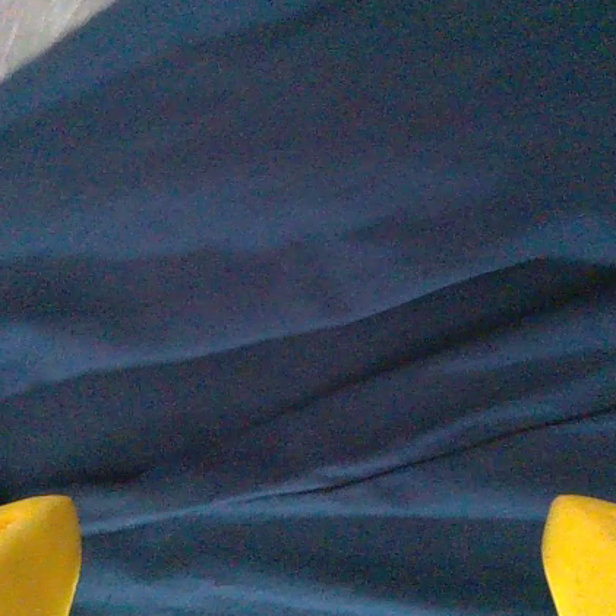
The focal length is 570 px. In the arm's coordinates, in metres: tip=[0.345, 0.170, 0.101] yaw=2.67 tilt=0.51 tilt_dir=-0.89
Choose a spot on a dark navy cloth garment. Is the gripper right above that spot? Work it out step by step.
Dark navy cloth garment: at (328, 265)
Where the gripper would land: (442, 367)
Error right in the picture ≈ -0.036 m
Error up in the picture ≈ 0.027 m
Picture right, in the arm's axes = (cos(yaw), sin(yaw)) = (cos(2.67), sin(2.67)) = (-0.891, 0.454)
Picture up, in the arm's axes = (-sin(yaw), cos(yaw)) = (-0.454, -0.891)
Move = error right × picture right + error up × picture up = -0.036 × (-0.891, 0.454) + 0.027 × (-0.454, -0.891) = (0.020, -0.040) m
Goal = tip + move = (0.345, 0.170) + (0.020, -0.040) = (0.365, 0.130) m
Length of the move = √(0.020² + (-0.040)²) = 0.045 m
Lined up (within 0.02 m)? 0.045 ≥ 0.02, so no
